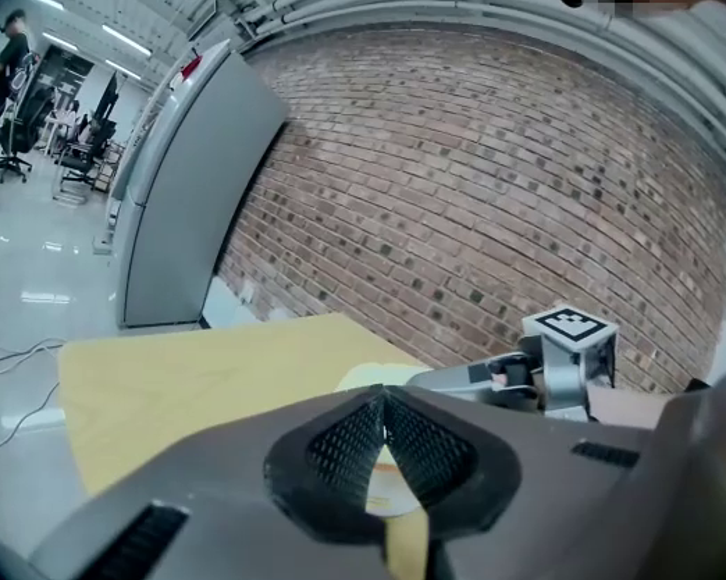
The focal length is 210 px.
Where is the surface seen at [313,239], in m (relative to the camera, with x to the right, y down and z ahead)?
(-0.239, -0.238, 0.985)

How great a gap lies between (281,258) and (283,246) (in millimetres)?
59

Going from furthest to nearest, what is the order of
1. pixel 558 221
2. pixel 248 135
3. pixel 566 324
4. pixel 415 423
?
pixel 248 135, pixel 558 221, pixel 566 324, pixel 415 423

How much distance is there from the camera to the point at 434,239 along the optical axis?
0.75 m

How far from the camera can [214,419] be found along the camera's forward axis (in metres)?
0.17

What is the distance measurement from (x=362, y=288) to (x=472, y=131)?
0.83m

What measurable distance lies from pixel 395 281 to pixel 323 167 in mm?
709

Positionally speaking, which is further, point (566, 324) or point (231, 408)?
point (231, 408)

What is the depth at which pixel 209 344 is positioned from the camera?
0.885 ft

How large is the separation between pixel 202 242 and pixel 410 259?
122.4 cm

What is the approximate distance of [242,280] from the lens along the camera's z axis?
1212 mm

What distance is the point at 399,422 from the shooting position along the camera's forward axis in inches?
3.63

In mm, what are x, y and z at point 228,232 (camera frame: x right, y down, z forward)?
(-932, -381, 1309)

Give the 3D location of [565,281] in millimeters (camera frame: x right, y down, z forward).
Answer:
(710, -21, 550)

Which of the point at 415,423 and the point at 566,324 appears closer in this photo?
the point at 415,423

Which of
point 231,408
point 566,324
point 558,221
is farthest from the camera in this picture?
point 558,221

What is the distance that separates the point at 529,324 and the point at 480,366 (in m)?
0.07

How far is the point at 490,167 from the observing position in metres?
0.66

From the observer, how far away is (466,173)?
697 millimetres

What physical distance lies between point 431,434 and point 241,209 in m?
1.58

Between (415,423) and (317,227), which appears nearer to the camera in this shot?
(415,423)

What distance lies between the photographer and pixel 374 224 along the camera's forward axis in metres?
0.85

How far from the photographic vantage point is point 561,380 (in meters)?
0.11
